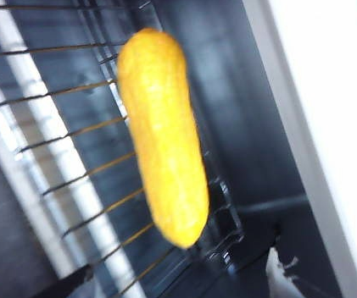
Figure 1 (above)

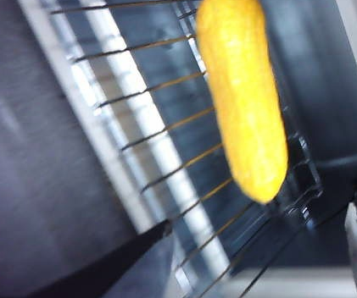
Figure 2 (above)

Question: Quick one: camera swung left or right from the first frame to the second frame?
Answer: left

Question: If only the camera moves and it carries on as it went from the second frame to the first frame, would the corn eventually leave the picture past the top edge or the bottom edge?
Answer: the bottom edge

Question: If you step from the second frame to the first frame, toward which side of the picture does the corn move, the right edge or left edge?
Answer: left edge

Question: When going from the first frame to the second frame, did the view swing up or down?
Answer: down

